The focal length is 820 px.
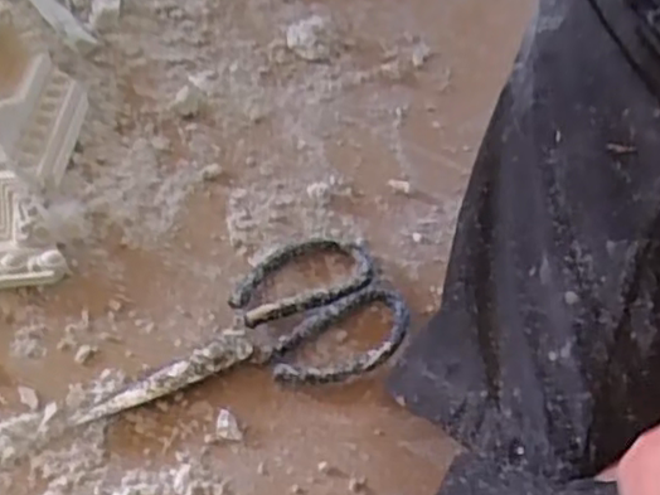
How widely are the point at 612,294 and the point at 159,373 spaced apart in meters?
0.258

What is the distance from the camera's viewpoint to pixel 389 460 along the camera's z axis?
18.99 inches

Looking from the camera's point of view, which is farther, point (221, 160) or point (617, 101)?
point (221, 160)

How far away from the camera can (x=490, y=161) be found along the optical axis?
1.602 feet

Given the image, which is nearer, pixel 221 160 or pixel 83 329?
pixel 83 329

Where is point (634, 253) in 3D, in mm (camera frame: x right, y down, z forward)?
(152, 3, 411)

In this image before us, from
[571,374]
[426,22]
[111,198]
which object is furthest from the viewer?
[426,22]

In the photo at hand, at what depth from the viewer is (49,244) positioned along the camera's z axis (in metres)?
0.515

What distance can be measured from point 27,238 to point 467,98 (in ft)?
1.157

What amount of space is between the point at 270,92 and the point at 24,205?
20.5 cm

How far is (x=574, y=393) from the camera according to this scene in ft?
1.333

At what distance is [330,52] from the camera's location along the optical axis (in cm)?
65.6

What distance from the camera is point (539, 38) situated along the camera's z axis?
0.492 metres

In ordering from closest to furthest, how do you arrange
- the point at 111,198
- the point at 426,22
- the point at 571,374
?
the point at 571,374 < the point at 111,198 < the point at 426,22

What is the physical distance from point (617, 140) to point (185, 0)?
1.260ft

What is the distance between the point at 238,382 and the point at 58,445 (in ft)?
0.349

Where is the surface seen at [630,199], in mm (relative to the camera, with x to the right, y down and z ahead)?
(154, -24, 420)

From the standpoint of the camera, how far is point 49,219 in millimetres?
520

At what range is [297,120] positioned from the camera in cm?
61.9

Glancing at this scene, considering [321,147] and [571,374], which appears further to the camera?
[321,147]

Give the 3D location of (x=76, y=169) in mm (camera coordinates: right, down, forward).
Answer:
(-175, -54, 570)

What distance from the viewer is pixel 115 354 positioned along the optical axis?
49.8cm
